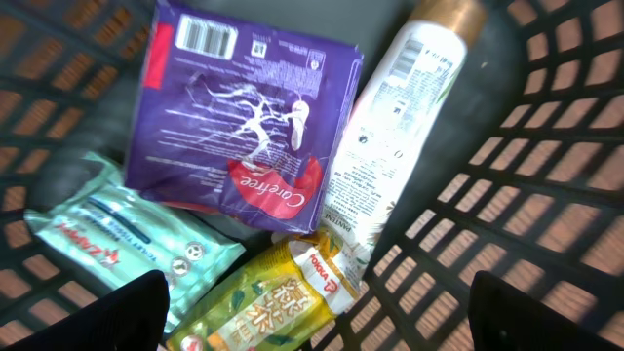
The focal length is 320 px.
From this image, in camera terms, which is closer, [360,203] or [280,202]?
[280,202]

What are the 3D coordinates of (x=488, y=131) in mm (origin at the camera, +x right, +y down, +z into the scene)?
(137, -35, 245)

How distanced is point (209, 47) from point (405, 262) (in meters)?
0.185

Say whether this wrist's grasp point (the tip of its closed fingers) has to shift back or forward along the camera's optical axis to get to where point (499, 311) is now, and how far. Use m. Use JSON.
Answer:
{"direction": "back", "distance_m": 0.023}

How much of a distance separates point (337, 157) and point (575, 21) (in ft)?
0.564

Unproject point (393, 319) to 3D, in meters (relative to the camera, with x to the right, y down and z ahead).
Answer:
(0.049, 0.087, 0.192)

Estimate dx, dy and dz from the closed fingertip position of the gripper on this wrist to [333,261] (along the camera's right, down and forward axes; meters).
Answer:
(0.015, 0.022, 0.113)

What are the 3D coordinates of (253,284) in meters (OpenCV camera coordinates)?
(-0.041, 0.074, 0.217)

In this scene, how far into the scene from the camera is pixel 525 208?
0.169 m

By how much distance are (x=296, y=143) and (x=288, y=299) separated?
105mm

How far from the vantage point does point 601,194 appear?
0.463 feet

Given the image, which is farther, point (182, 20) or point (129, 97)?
point (129, 97)

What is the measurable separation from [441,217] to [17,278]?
280mm

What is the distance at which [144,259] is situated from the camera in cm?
22.6

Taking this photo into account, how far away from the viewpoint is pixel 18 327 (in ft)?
0.591

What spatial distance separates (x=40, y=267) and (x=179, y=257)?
0.298ft

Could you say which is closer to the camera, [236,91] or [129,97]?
[236,91]

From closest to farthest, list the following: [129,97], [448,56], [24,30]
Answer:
1. [24,30]
2. [448,56]
3. [129,97]

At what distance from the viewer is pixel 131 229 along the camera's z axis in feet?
0.724

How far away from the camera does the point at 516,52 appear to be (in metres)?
0.241

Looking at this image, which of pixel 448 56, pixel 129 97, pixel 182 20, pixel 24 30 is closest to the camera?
pixel 24 30

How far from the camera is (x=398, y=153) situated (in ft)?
0.712

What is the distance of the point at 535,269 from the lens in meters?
0.141

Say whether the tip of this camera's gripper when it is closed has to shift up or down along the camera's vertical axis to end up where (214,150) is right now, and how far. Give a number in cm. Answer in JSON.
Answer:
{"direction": "up", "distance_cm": 4.9}

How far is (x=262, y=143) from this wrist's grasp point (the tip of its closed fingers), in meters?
0.106

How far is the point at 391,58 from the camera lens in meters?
0.210

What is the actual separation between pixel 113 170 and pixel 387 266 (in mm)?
205
